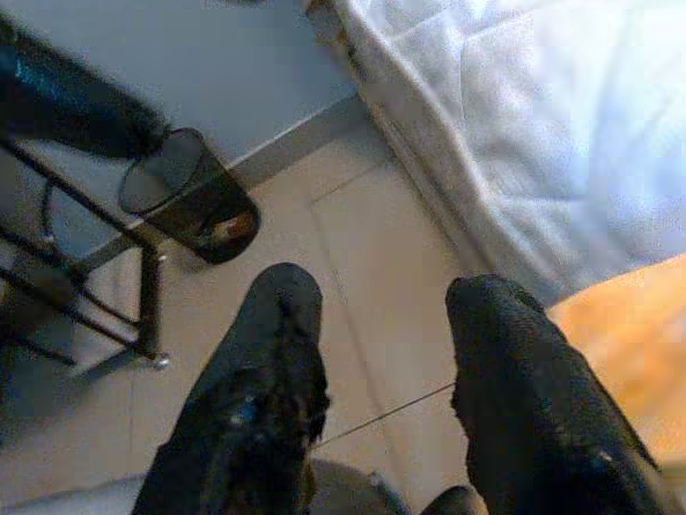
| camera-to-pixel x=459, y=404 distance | 3.5 inches |
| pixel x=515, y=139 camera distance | 10.9 inches |
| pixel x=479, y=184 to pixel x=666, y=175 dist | 5.2 inches |
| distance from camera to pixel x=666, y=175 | 7.6 inches |
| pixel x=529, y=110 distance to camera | 10.4 inches |
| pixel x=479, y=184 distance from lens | 12.5 inches |
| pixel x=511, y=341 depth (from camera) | 2.8 inches |
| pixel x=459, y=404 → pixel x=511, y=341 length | 0.9 inches |
